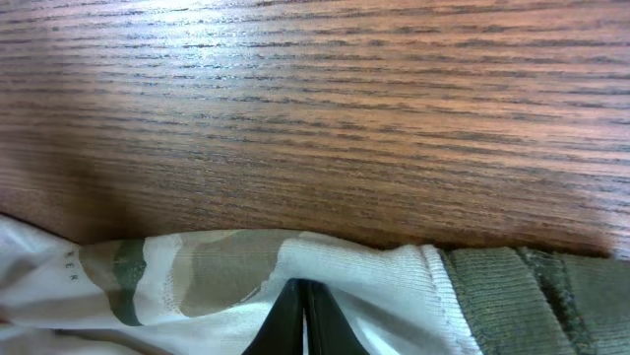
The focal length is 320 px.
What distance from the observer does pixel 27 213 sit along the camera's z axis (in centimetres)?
13.1

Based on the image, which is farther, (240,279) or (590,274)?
(240,279)

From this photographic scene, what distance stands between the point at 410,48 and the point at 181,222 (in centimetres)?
8.7

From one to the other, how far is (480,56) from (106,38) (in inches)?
4.00

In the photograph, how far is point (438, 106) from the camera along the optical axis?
0.072 metres

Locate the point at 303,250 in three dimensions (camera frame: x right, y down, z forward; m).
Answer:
(-0.002, 0.020, 0.087)

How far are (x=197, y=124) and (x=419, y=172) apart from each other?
63mm

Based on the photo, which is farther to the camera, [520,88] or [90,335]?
[90,335]

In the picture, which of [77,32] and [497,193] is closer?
[497,193]

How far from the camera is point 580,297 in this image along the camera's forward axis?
0.224 feet

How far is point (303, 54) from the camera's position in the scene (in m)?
0.078

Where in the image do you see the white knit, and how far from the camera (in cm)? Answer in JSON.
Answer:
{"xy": [374, 281], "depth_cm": 8.0}

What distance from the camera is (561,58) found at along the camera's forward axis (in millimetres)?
63

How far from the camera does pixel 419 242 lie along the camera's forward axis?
0.275 feet

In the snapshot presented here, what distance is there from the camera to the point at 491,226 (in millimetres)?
76

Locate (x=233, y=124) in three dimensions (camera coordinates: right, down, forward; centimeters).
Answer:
(-2.2, -1.4, 8.9)

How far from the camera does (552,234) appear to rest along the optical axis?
0.073m
